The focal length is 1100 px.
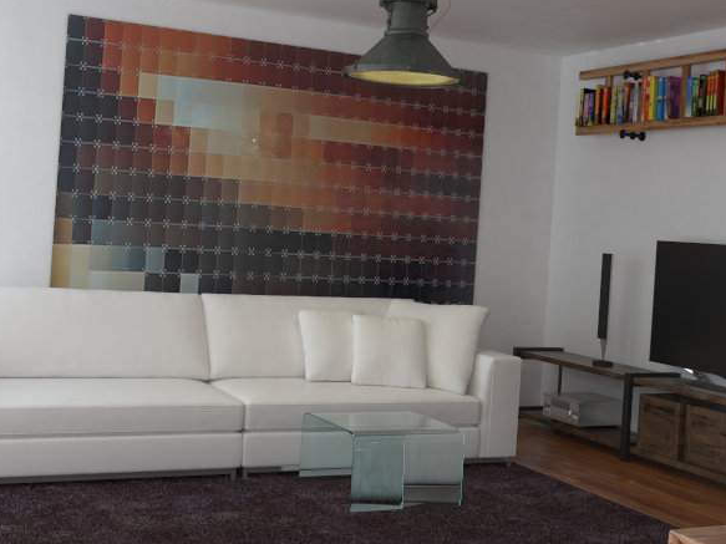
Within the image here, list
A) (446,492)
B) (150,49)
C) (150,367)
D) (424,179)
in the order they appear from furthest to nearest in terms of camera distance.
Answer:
(424,179) → (150,49) → (150,367) → (446,492)

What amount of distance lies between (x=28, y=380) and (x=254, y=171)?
202 centimetres

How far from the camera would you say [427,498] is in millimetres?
4927

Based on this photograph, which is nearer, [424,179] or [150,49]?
[150,49]

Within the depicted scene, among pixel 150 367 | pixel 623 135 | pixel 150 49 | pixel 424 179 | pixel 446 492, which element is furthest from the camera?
pixel 424 179

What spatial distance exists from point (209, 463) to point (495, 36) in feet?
11.1

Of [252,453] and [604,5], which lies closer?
[252,453]

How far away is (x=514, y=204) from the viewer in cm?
752

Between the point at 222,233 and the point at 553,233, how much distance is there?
7.85 ft

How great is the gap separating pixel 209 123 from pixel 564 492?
293cm

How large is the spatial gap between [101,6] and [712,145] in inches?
141

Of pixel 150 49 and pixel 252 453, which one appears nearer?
pixel 252 453

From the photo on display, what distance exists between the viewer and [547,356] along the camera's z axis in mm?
7086

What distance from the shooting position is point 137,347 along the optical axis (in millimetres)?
5551

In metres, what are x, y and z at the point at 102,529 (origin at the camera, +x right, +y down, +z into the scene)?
(-0.99, 0.98, 4.28)

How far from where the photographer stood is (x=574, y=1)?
5.79 m

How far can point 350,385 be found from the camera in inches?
228

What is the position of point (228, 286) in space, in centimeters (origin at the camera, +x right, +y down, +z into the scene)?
(-81, 9, 665)

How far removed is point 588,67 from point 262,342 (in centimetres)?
307

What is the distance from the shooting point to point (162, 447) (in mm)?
5057

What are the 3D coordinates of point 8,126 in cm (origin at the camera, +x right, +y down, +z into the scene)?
(-195, -80, 604)

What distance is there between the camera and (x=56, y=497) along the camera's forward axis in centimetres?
472

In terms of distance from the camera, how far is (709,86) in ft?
20.0
